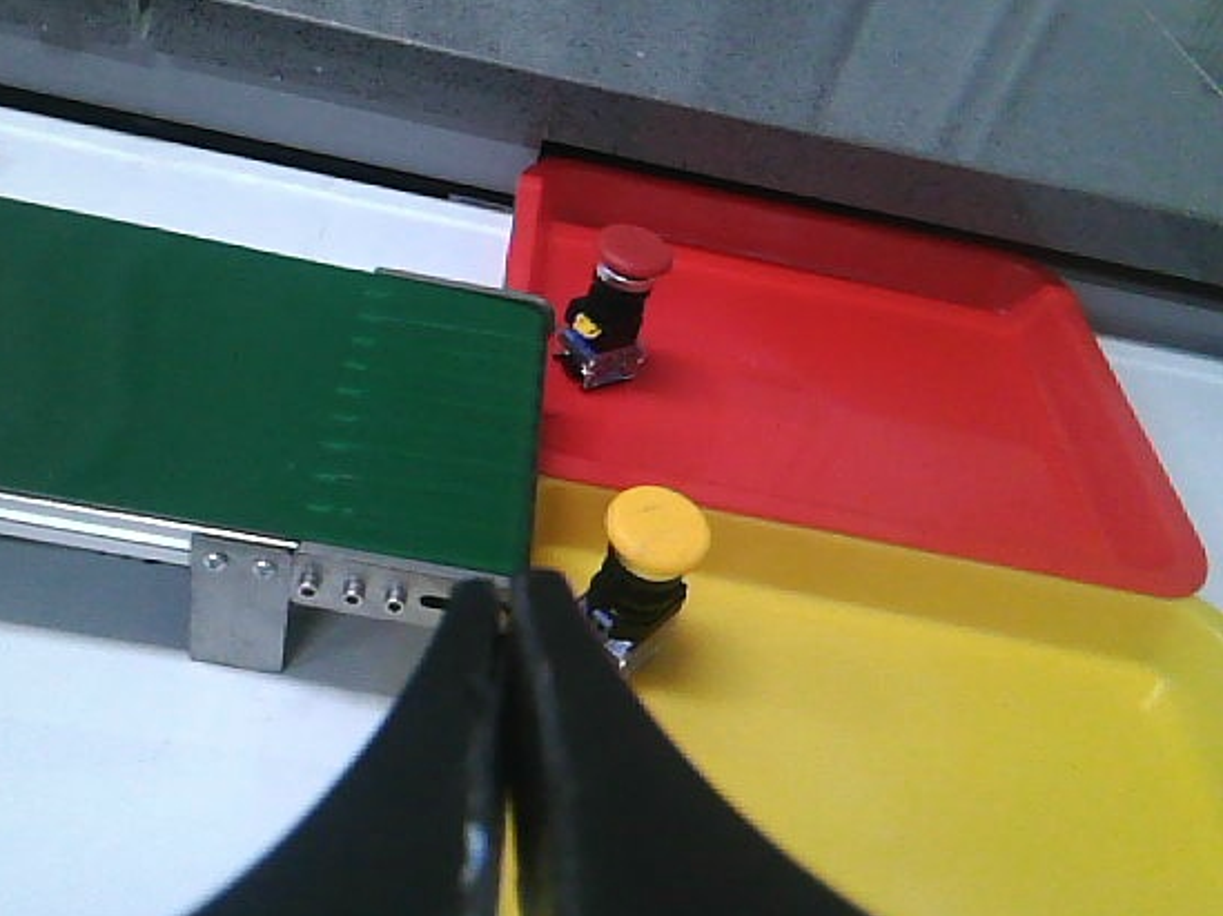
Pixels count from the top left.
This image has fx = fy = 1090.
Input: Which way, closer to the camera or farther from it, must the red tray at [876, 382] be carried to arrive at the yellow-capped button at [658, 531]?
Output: closer
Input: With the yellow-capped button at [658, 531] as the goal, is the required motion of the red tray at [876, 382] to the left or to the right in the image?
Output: left
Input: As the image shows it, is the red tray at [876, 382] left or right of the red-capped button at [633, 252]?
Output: right
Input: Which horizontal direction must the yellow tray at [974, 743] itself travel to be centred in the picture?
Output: left
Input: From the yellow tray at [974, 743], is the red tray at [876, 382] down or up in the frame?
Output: up
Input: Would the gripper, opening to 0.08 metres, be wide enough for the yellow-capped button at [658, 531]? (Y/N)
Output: Y
